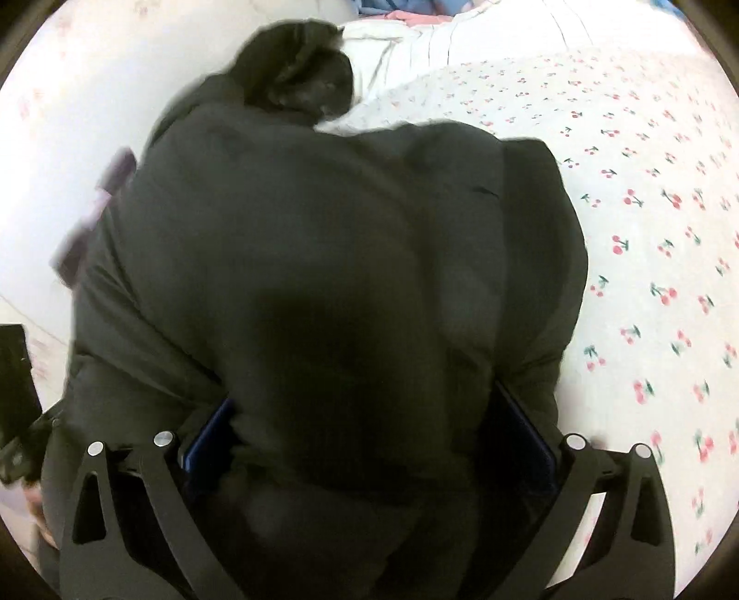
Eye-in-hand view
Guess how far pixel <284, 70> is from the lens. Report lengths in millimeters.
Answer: 522 millimeters
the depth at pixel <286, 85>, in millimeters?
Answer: 543 millimeters
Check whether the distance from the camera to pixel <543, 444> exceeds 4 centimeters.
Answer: yep
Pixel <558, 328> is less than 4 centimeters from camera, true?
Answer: nope
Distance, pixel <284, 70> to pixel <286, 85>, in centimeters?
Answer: 4.8 centimeters
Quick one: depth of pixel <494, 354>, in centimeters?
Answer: 10.8 centimeters
